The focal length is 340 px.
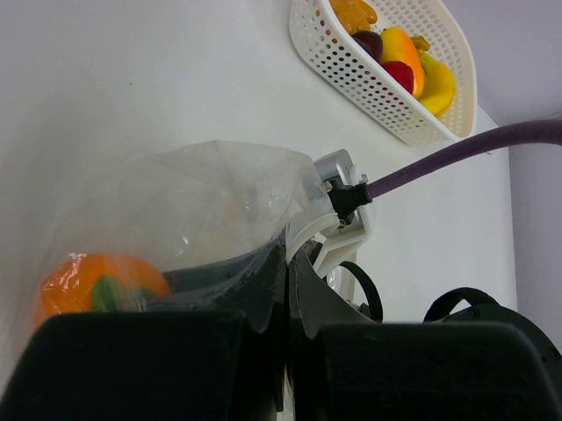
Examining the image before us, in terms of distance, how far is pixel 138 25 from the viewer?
317 millimetres

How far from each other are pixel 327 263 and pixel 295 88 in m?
0.310

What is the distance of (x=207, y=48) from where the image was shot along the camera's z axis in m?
0.359

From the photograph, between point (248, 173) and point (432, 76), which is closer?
point (248, 173)

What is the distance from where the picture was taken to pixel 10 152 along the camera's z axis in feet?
0.795

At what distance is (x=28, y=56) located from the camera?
259 mm

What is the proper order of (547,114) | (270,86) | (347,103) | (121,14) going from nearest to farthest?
(121,14)
(270,86)
(347,103)
(547,114)

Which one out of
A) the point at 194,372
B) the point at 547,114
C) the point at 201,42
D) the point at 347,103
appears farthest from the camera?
the point at 547,114

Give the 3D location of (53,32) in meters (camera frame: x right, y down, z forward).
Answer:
(-0.186, -0.143, 0.272)

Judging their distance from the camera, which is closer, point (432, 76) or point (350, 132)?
point (350, 132)

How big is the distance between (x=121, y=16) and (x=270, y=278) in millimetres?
320

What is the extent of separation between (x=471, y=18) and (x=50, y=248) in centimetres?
74.8

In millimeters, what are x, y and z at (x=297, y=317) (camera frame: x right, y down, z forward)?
(3, 23, 74)

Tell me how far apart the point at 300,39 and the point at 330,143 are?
0.133m

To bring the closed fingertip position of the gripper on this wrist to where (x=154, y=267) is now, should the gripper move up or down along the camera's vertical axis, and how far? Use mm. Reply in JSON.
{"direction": "down", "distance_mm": 27}

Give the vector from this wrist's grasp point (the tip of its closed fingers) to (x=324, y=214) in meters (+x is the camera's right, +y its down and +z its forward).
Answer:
(0.017, -0.018, 0.010)

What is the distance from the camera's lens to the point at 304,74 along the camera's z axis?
443 mm

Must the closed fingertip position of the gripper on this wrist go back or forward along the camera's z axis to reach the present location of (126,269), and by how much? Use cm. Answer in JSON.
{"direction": "forward", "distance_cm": 12.2}

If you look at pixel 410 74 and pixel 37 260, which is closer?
pixel 37 260

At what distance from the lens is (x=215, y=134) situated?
347mm

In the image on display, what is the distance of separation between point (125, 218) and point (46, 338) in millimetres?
269

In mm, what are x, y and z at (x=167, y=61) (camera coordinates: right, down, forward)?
(-114, -144, 329)

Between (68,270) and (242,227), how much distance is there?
14.5cm

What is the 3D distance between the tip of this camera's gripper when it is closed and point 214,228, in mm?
180

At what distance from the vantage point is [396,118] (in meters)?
0.487

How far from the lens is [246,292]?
0.092m

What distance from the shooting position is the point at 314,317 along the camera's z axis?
0.244 ft
